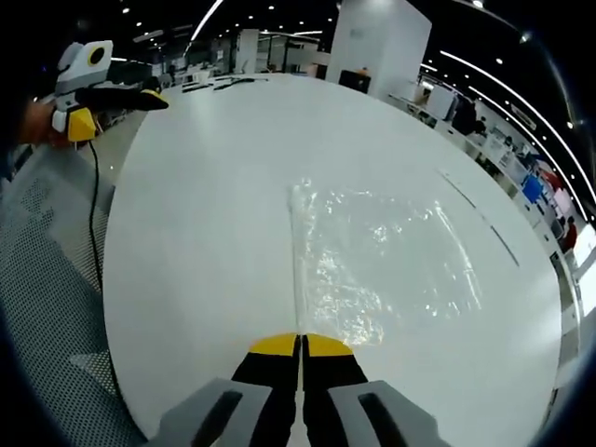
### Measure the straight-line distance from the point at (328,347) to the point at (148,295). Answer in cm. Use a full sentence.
The distance separating the point at (328,347) and the point at (148,295) is roughly 13.8cm.

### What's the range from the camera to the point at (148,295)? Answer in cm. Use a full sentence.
The point at (148,295) is at a depth of 11.8cm.

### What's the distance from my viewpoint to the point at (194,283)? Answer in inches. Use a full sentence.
The point at (194,283) is at a depth of 5.2in.

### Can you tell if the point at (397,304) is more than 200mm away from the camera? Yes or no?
no

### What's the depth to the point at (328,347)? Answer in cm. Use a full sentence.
In this image, the depth of the point at (328,347) is roughly 8.9cm.

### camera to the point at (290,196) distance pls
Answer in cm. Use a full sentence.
The range from the camera to the point at (290,196) is 20.5cm.

